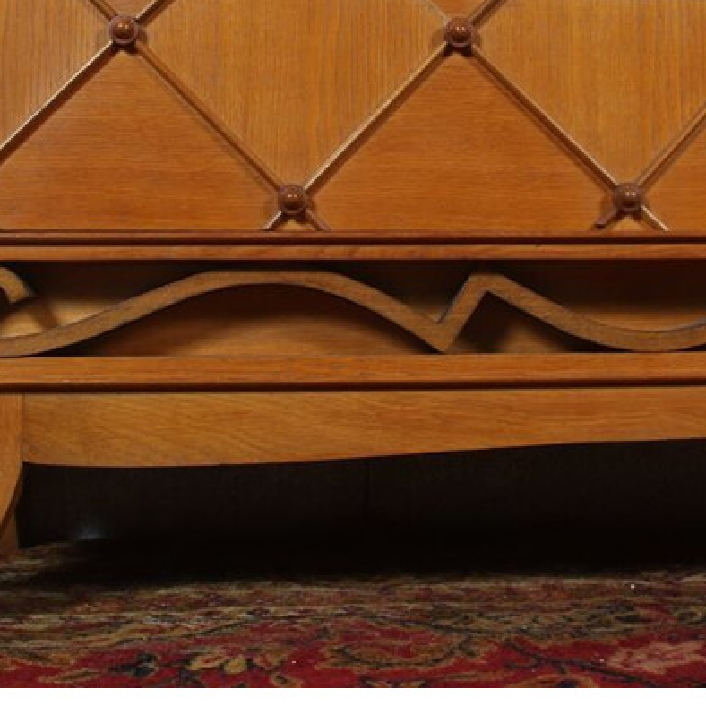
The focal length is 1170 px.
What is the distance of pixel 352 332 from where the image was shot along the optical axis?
3.09ft

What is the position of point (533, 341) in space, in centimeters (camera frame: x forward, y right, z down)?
(94, 15, -1)

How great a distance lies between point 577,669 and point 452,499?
2.06 feet

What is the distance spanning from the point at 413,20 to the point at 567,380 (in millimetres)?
307

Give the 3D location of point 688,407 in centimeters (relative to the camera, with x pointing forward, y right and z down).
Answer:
(86, 25, 4)

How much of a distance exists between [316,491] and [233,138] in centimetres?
55

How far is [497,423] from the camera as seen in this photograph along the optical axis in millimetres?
859

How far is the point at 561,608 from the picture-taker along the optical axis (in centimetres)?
90

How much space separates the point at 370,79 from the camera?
0.90 metres

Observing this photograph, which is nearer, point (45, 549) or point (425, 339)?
point (425, 339)

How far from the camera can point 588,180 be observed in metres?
0.91

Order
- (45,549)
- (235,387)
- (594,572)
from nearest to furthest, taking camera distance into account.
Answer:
1. (235,387)
2. (594,572)
3. (45,549)

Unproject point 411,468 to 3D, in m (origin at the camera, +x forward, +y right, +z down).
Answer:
(1.35, 0.07, 0.13)

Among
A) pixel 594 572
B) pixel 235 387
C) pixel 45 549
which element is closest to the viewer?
pixel 235 387

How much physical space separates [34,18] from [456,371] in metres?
0.42

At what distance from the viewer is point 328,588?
1008 millimetres

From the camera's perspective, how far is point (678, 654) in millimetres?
750

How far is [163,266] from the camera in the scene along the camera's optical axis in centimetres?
92

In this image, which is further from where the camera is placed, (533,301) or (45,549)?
(45,549)

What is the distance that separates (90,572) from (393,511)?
37cm

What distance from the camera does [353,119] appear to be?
903mm

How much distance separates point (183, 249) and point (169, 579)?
0.33 metres
